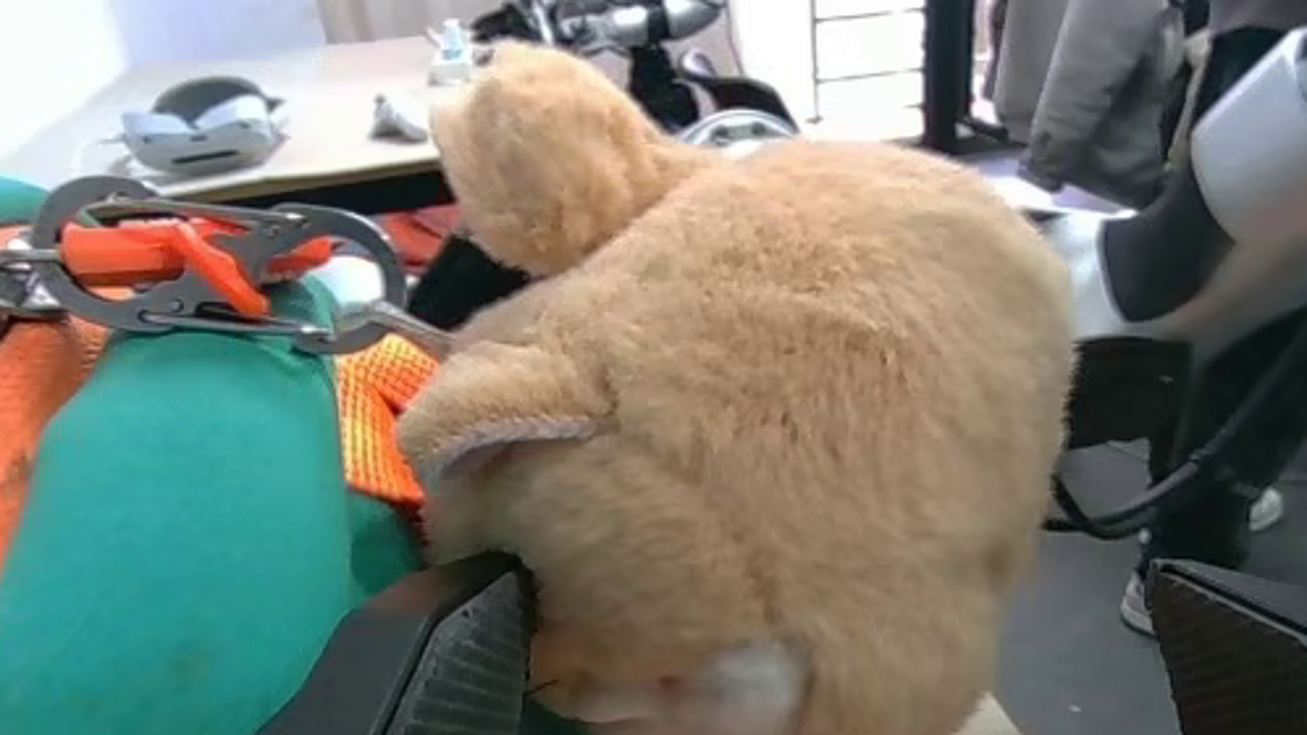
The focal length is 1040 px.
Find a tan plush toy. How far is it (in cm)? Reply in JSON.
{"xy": [759, 429], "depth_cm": 11.0}
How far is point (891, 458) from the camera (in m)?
0.115
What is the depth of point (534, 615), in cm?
10.9
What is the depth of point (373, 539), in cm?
13.0
